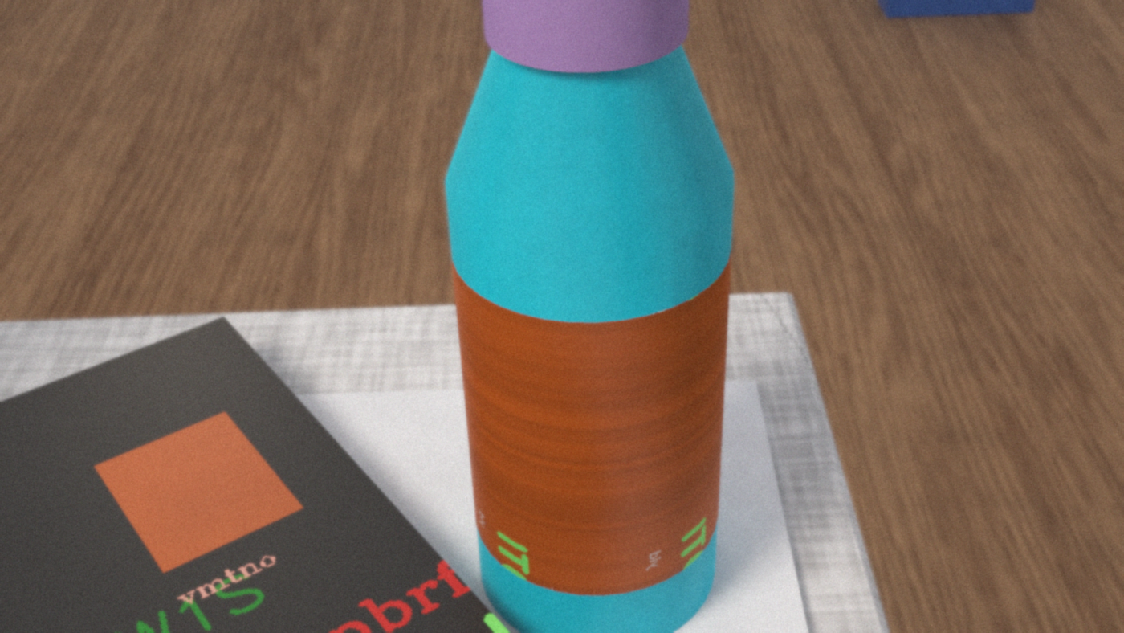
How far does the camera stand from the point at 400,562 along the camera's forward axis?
0.246 metres

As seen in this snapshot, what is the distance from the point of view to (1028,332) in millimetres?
1603

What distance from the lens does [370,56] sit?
231.4cm

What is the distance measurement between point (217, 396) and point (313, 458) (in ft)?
0.104

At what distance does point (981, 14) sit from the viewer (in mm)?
2381

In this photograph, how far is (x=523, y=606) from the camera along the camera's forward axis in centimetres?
24.2

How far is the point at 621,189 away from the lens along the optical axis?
0.630ft

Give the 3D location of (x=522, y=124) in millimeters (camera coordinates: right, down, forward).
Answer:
(-6, -27, 192)

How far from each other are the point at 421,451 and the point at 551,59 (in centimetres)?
12.6

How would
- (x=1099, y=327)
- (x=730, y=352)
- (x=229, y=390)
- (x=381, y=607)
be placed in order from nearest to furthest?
(x=381, y=607) → (x=229, y=390) → (x=730, y=352) → (x=1099, y=327)

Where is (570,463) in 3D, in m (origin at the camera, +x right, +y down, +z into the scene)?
(0.001, 0.024, 0.217)

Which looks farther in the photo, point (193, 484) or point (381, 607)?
point (193, 484)

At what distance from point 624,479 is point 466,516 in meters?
0.063

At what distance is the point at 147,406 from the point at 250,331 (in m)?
0.052

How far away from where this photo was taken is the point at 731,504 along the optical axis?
0.274m

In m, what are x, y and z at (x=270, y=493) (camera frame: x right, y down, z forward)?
(-0.057, 0.035, 0.262)

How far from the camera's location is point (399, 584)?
0.241 m

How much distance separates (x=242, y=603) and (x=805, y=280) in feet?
4.980

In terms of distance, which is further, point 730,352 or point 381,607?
point 730,352

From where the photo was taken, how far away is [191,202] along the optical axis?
6.300ft

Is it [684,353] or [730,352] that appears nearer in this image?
[684,353]

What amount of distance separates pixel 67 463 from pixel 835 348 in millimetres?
1385

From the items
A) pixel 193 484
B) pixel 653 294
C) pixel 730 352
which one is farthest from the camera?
pixel 730 352
